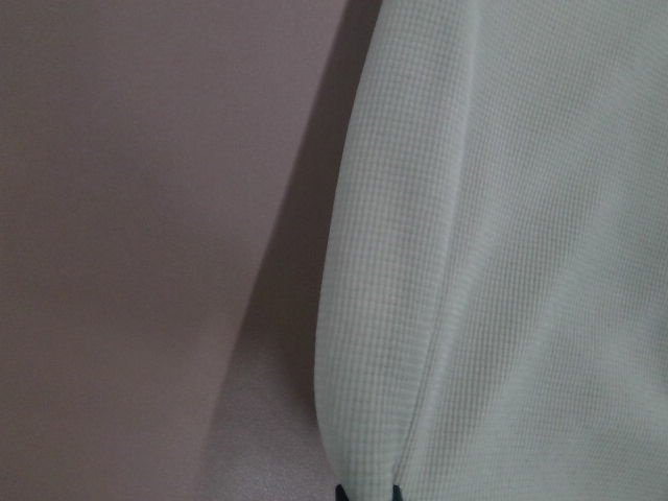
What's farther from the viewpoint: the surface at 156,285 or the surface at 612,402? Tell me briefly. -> The surface at 612,402 is deeper.
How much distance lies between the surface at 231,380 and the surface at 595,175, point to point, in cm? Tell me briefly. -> Roughly 17.2cm.
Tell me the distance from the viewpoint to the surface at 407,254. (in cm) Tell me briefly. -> I'd say 15.5cm.
